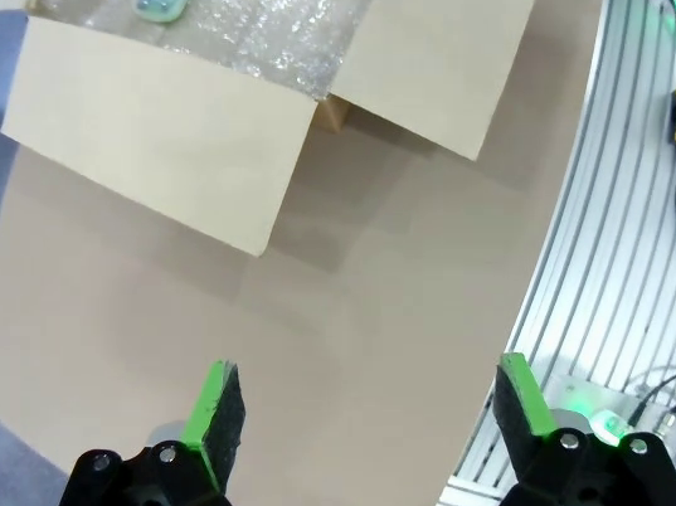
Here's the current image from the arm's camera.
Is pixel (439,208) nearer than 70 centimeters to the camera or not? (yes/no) yes
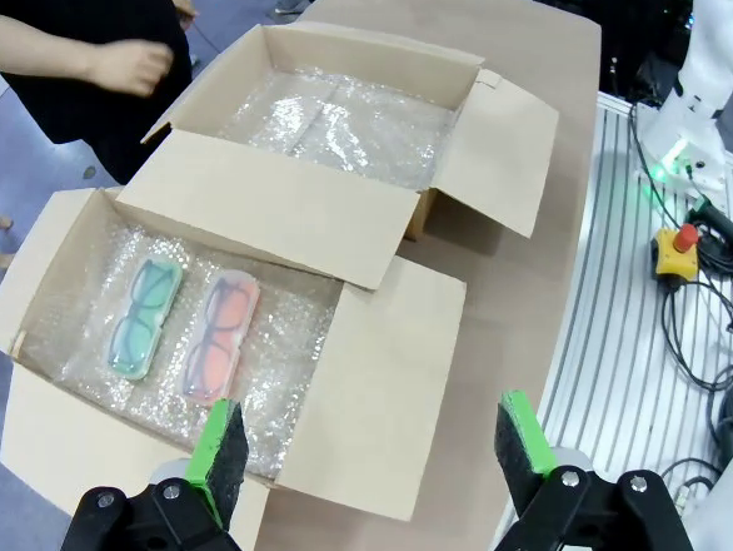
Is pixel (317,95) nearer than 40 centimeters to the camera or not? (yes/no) no
